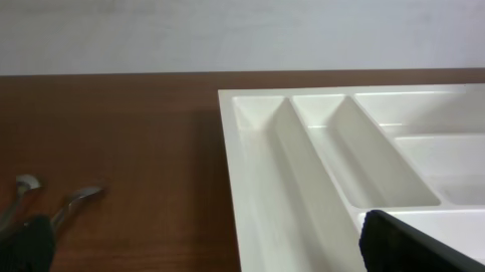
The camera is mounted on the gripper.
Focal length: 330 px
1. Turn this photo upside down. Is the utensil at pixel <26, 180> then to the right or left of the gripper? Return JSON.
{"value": "right"}
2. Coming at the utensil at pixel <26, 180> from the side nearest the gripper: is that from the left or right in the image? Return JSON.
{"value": "right"}
